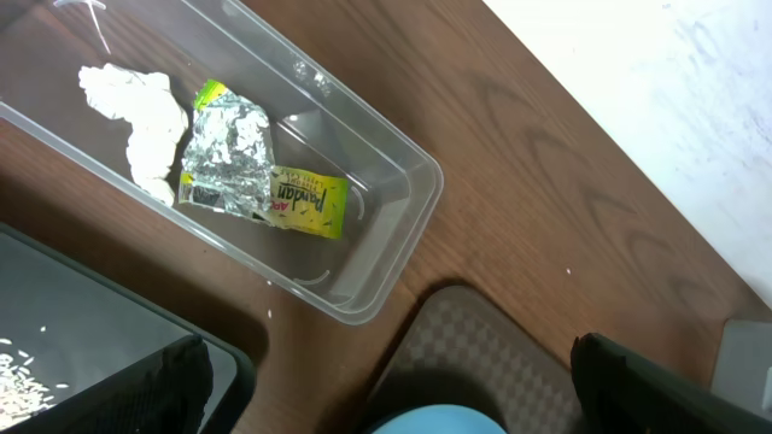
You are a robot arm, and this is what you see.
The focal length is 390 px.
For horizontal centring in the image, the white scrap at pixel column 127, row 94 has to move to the right.
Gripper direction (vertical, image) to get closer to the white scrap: up.
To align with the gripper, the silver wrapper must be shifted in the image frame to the right.
